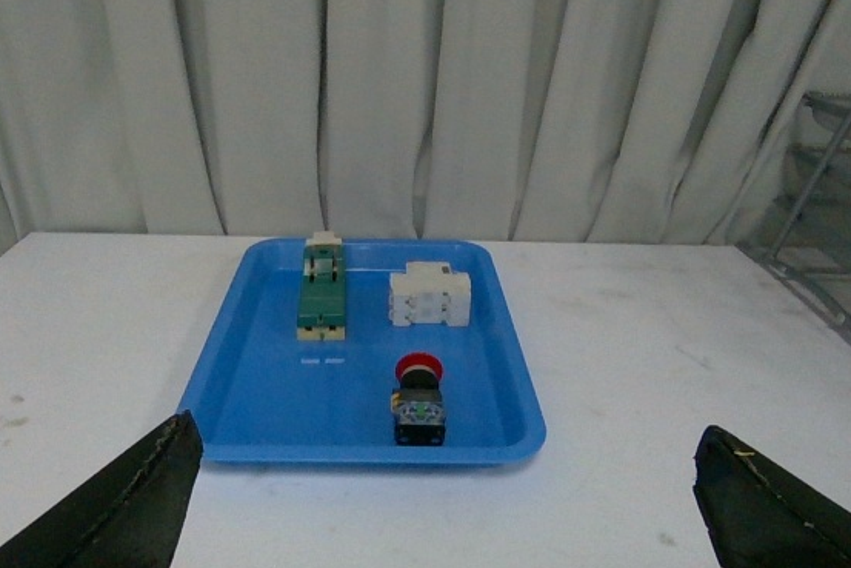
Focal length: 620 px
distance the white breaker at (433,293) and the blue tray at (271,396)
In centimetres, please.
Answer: 17.7
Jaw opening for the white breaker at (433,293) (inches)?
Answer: 3.0
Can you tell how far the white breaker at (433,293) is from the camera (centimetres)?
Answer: 57.6
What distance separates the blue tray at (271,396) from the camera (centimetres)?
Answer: 50.3
